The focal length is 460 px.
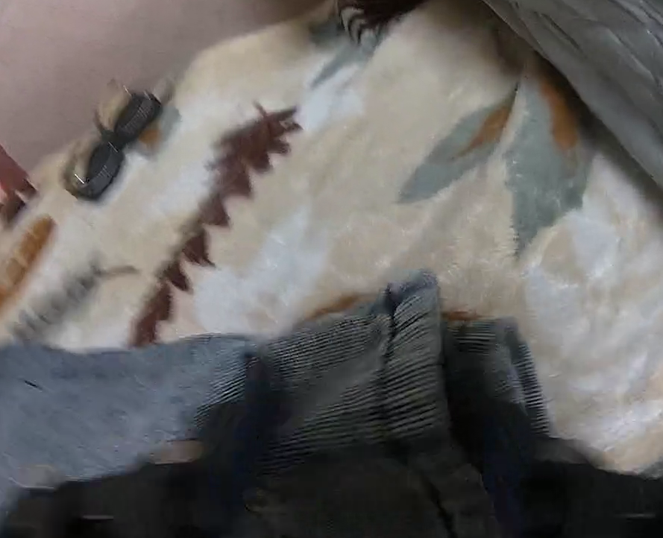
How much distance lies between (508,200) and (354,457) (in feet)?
0.37

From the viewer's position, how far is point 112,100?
1.138 feet

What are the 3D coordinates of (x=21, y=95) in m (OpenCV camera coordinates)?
(-0.357, -0.190, 0.405)

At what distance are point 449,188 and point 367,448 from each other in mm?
116

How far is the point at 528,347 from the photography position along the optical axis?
0.15 meters

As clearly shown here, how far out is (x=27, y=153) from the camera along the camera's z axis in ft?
1.49

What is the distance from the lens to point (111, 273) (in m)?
0.29

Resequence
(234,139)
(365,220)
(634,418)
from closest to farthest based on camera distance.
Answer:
(634,418)
(365,220)
(234,139)

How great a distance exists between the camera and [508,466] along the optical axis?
0.07 metres

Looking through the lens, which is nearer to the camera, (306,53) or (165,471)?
(165,471)

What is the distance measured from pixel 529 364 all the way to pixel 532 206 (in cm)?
6.2

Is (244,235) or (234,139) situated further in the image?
(234,139)

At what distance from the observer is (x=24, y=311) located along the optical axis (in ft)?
1.09

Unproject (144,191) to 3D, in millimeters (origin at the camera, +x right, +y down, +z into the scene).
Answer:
(-139, -56, 315)

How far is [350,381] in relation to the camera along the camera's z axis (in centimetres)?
14.2

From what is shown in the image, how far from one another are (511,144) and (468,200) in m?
0.03

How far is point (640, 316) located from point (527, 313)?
0.04 meters

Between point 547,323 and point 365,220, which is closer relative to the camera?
point 547,323

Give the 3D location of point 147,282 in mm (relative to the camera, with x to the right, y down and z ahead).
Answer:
(-111, 9, 260)

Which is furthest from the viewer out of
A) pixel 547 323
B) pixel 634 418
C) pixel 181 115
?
pixel 181 115

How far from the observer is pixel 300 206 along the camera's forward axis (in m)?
0.23

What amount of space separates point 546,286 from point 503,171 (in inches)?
2.19

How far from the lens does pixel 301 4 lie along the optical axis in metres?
0.34
